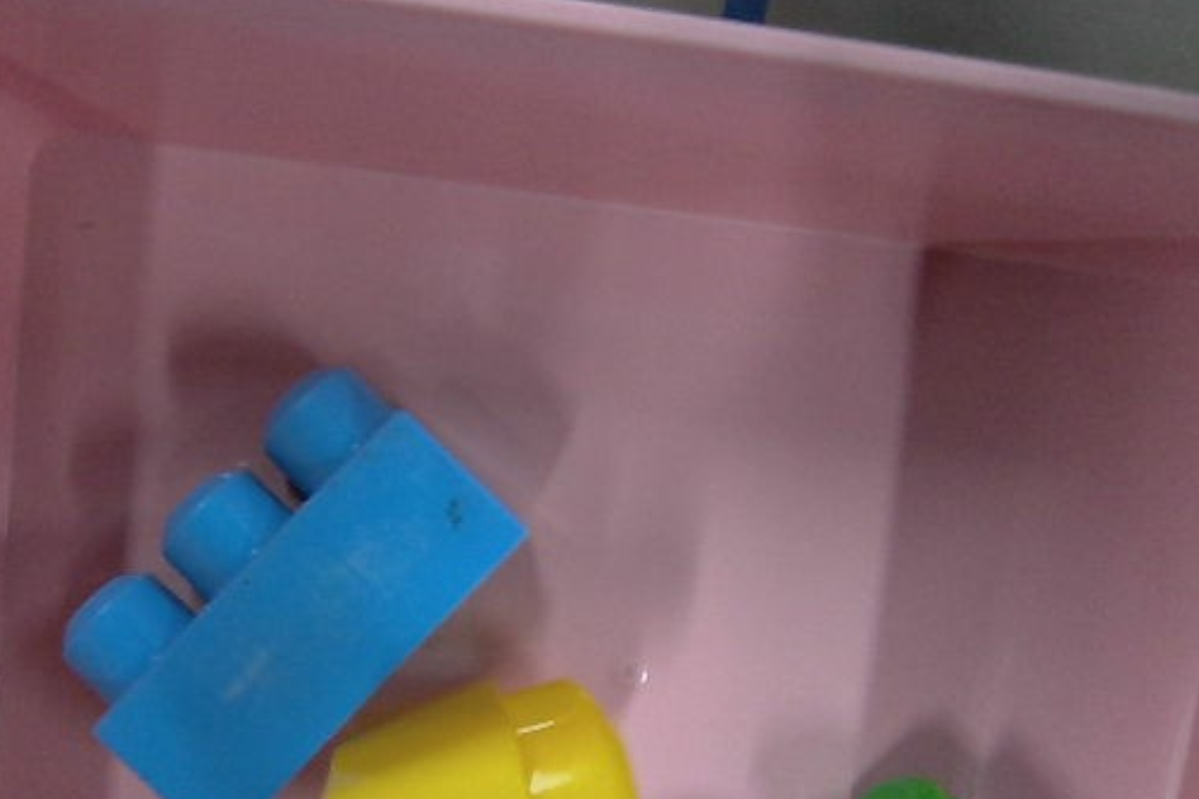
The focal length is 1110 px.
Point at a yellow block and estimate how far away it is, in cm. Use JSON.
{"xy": [481, 793], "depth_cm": 23.4}
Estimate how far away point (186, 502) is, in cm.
24.4
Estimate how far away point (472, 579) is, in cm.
23.5
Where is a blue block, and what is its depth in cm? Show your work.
Position in the image: (324, 590)
Endpoints: (124, 757), (433, 438)
Apparent size = sqrt((433 - 124)^2 + (757 - 438)^2) = 444 px
True size: about 9.3 cm
Distance = focal length * true size / apparent size = 1110 * 9.3 / 444 = 23.2 cm
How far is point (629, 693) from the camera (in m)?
0.285
